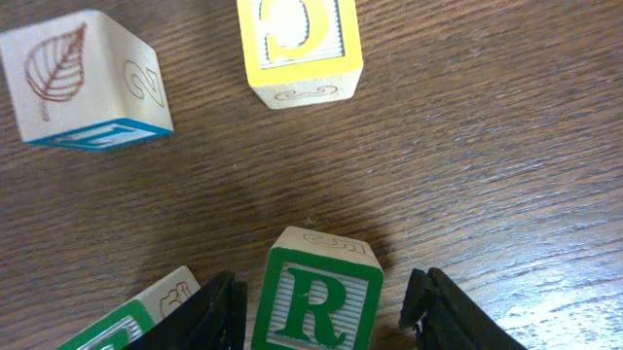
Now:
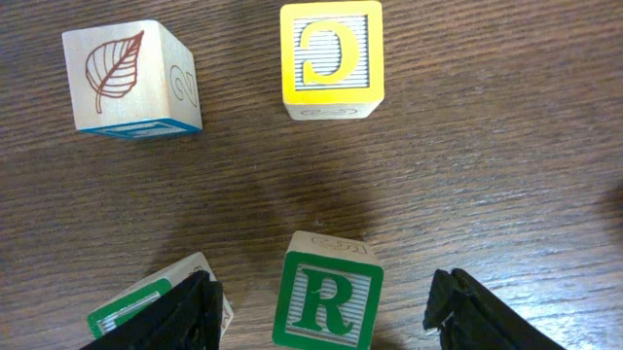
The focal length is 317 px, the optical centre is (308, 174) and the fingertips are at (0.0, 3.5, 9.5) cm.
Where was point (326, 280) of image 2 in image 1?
[316, 282]
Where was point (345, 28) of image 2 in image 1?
out of view
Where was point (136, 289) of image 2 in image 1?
[108, 314]
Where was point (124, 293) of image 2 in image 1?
[96, 320]
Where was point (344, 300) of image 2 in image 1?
[336, 307]
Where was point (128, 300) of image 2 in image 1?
[98, 329]
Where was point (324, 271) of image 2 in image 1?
[313, 272]
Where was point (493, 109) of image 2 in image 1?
[493, 72]
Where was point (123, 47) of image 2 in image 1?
[64, 43]
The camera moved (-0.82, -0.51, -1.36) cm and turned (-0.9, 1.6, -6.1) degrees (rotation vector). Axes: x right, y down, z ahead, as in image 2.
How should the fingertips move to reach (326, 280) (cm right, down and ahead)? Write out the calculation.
In image 1: (316, 282)
Lens distortion: small
With the camera's turn undone = (316, 282) rotated by (0.9, -1.6, 6.1) degrees = (296, 276)
Shift in x = 296 − 326 = -30 px
Pixels from centre = 296 − 308 = -12 px
Depth = (focal length × move right − pixels from centre × move ahead) / shift = (317 × (-0.82) − (-12) × (-1.36)) / (-30) = (-259.94 − 16.32) / (-30) = -276.26 / (-30) = 9.2 cm
Right of the camera = (x − centre x) × depth / focal length = (326 − 308) × 9.2 / 317 = 0.5 cm
Down from the camera = (y − centre y) × depth / focal length = (280 − 174) × 9.2 / 317 = 3.1 cm
From the fingertips = (right, down, depth) − fingertips = (0.5, 3.1, 9.2) − (0.0, 3.5, 9.5) = (0.5, -0.4, -0.3) cm
Is that point where the fingertips would close? yes
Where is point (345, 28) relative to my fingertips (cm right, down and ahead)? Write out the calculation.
In image 1: out of view, so can't triangulate
Depth by eye ≈ 9.8 cm
Right of the camera = (x − centre x) × depth / focal length = (345 − 308) × 9.8 / 317 = 1.1 cm
Down from the camera = (y − centre y) × depth / focal length = (28 − 174) × 9.8 / 317 = -4.5 cm
From the fingertips = (right, down, depth) − fingertips = (1.1, -4.5, 9.8) − (0.0, 3.5, 9.5) = (1.1, -8.0, 0.3) cm
Is that point where the fingertips would close? no
